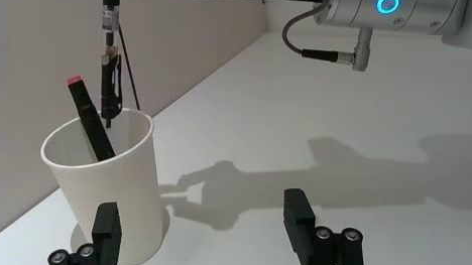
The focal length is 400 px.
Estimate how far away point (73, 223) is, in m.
0.394
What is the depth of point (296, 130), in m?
0.490
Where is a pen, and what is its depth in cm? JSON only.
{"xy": [89, 118], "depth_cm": 33.0}
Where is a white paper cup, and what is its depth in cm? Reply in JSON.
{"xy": [125, 178], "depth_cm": 28.8}
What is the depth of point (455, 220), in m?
0.326
